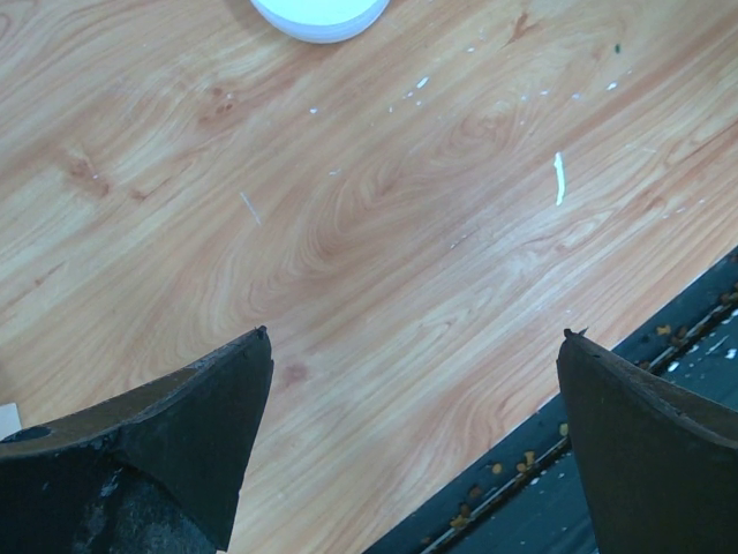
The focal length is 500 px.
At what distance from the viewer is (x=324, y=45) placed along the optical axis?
31.3 centimetres

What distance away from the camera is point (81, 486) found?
0.221 feet

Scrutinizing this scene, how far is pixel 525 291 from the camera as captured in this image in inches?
12.30

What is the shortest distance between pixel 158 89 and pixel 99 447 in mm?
291

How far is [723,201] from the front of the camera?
313mm

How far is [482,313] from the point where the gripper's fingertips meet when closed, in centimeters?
17.4

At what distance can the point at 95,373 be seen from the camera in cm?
31.2

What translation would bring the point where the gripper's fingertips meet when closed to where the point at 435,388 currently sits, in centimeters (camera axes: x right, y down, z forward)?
(2.8, 5.1, 16.4)

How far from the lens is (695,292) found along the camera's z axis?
0.331m

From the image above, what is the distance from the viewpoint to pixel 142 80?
313mm

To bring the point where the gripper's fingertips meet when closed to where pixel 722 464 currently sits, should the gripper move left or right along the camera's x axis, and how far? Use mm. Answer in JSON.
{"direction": "right", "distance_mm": 36}

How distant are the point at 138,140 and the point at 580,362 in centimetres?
28.8

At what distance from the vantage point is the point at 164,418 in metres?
0.088

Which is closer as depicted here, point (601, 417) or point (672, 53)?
point (601, 417)

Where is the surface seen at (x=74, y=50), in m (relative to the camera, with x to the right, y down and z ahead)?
(-0.173, -0.134, 0.313)

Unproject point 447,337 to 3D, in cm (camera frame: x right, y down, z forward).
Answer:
(5.0, 3.8, 31.2)

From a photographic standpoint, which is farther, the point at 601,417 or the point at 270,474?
the point at 270,474

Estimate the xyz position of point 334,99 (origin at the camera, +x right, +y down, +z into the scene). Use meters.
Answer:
(-0.020, -0.109, 0.313)

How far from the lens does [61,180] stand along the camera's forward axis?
12.31 inches

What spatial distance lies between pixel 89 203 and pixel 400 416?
0.744ft

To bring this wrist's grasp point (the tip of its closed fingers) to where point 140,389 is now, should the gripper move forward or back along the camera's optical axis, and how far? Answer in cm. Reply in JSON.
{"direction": "back", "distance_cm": 4.8}

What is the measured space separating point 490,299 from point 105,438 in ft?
0.868

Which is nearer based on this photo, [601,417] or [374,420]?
[601,417]

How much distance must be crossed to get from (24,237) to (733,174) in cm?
45.0

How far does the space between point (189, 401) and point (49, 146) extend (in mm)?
283
